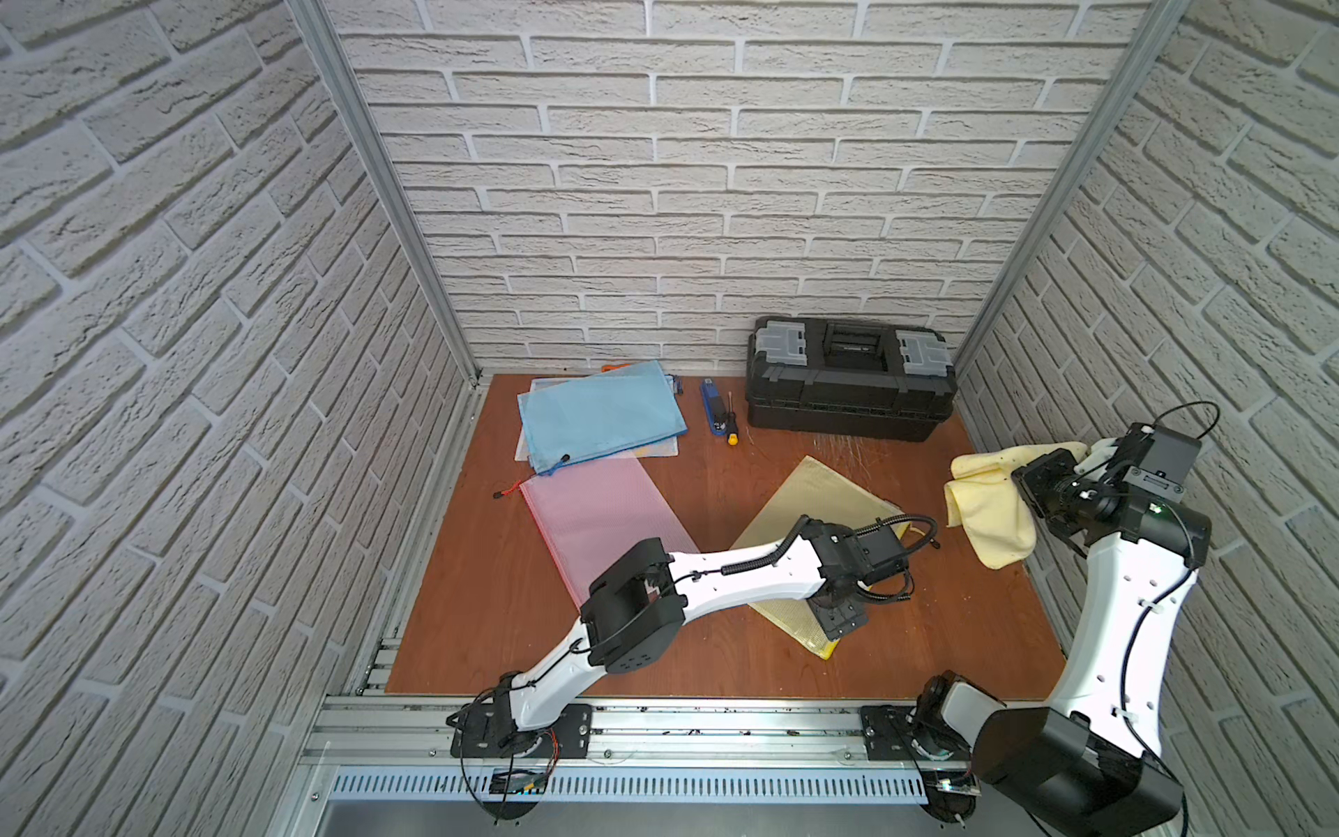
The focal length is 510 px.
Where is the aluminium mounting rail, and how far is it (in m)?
(727, 736), 0.772 m
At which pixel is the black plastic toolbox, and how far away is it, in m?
(860, 379), 0.998 m
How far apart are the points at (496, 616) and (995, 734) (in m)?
0.743
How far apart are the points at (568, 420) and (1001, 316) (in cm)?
97.4
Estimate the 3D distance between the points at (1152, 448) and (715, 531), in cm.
64.9
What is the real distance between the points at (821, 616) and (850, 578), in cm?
19.0
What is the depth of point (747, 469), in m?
1.062
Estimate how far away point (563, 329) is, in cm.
117.4
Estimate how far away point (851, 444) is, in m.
1.105
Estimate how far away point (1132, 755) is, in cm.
37.4
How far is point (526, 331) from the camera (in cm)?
118.0
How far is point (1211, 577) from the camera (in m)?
0.651
